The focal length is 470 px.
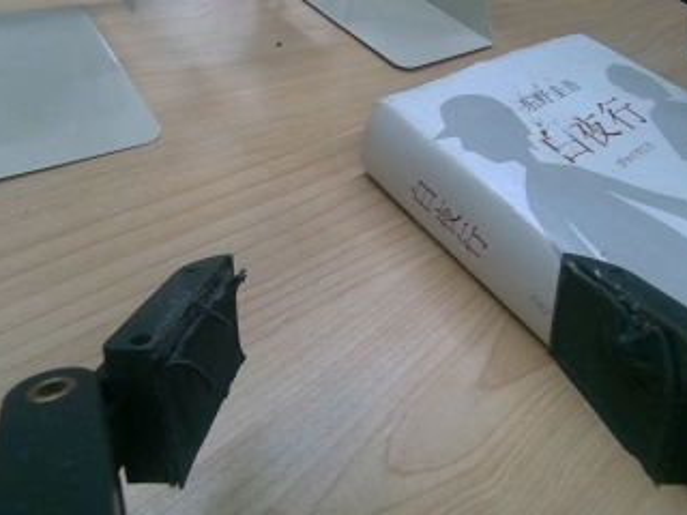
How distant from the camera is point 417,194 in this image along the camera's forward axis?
0.612 feet

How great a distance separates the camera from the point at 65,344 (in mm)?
148

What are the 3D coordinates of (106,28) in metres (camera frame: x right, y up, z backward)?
(-0.135, 0.130, -0.264)

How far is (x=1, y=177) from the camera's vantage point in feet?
0.606

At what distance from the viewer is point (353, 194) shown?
209 millimetres

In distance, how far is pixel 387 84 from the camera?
269mm

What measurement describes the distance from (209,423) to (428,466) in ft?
0.275

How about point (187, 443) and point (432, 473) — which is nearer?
point (187, 443)

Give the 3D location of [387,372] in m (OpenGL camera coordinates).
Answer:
(0.015, -0.039, -0.158)

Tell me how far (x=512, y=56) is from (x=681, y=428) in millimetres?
198

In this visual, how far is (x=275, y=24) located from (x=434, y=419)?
257 mm

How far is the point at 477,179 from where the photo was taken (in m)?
0.166

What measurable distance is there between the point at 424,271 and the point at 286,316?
0.193ft

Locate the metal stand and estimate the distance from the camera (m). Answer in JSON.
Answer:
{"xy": [7, 91], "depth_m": 0.217}

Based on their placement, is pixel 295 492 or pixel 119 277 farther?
pixel 119 277

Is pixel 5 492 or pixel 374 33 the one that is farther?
pixel 374 33

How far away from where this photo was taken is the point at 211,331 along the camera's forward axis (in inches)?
3.26

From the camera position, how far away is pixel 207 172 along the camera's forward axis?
0.205 metres
